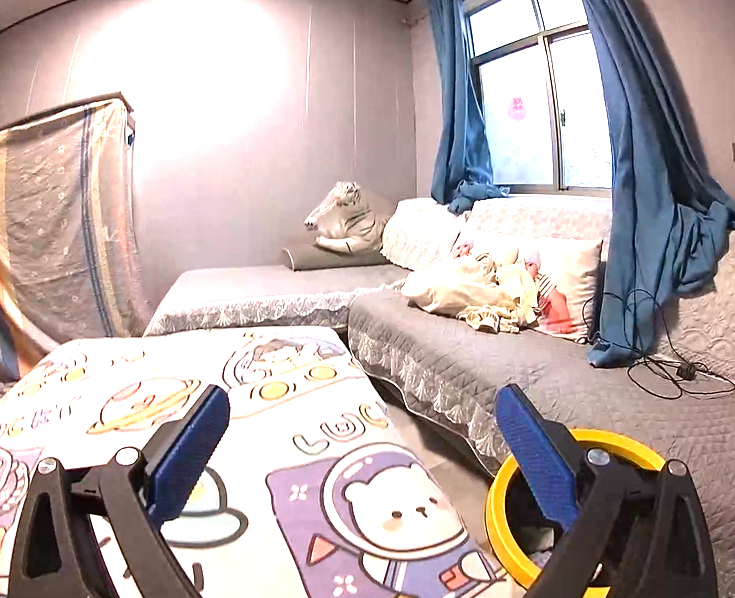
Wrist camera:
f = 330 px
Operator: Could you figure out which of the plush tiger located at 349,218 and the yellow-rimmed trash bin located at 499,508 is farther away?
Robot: The plush tiger
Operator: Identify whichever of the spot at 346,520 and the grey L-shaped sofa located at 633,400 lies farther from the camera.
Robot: The grey L-shaped sofa located at 633,400
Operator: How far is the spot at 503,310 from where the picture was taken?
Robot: 110.3 centimeters
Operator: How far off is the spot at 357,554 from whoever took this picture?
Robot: 20.8 centimeters
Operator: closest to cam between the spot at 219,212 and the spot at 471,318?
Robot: The spot at 471,318
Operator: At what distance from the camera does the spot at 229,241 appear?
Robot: 219.2 centimeters
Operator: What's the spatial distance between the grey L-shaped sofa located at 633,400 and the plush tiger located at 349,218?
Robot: 207.0 centimeters
